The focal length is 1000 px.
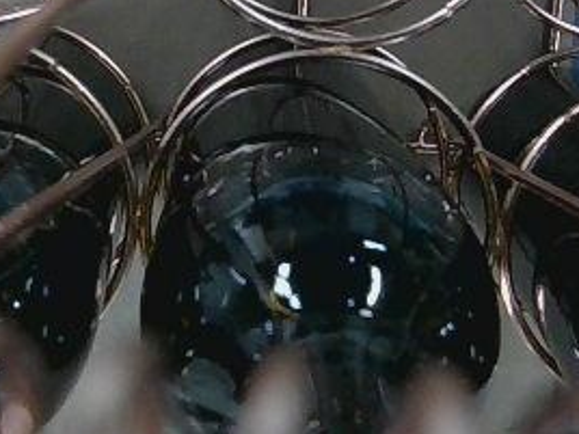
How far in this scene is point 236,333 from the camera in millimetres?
183

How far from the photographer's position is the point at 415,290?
181 millimetres

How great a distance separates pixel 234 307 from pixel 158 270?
0.025 metres

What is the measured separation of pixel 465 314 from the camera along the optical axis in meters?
0.186

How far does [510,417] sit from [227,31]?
0.581 feet

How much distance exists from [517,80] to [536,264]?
0.312ft

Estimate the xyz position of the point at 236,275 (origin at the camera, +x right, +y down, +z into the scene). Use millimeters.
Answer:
(-10, 11, 185)

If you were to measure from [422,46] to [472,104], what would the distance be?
2.7 cm

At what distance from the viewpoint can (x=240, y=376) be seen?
0.184 meters

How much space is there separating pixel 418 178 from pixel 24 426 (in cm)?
8.9

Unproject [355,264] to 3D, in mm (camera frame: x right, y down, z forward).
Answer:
(12, 8, 180)

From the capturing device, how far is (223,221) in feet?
0.629

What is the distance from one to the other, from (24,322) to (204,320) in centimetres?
3.2

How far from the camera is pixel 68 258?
19.3cm

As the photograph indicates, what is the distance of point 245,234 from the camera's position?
187 millimetres

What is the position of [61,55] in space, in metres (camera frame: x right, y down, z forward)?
(-0.078, -0.055, 0.334)

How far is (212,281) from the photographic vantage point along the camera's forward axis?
188mm

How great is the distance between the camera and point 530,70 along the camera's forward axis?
1.063 ft
